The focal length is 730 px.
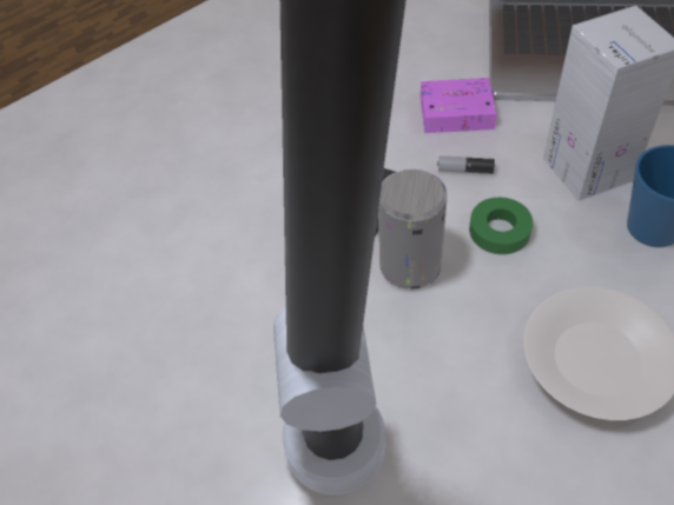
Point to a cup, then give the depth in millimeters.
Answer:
[673, 181], 791 millimeters

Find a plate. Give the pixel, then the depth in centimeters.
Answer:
(602, 353), 71.6 centimeters

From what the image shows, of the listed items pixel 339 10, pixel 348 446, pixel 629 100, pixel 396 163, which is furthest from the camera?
pixel 396 163

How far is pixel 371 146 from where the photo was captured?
1.147ft

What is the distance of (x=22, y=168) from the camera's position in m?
0.928

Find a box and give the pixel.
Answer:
[609, 99]

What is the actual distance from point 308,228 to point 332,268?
35mm

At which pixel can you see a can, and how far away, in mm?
[411,227], 693 mm

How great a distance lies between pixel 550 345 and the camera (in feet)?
2.370

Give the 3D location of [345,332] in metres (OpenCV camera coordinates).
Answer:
(0.006, 0.052, 0.476)

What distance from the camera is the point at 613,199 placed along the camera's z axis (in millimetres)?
838

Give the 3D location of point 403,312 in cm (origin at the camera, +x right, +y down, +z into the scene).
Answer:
(6.9, 6.2, 76.3)

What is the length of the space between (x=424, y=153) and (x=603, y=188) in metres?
0.211

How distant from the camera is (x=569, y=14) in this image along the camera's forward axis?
103.0 centimetres

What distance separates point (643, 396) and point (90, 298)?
569 mm

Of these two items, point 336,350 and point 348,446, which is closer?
point 336,350

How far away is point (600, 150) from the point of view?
2.557 ft

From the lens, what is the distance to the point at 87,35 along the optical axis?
8.812 ft

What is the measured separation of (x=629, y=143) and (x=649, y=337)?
0.213 metres

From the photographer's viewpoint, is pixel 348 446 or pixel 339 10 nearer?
pixel 339 10

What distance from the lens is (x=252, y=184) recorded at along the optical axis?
0.887m
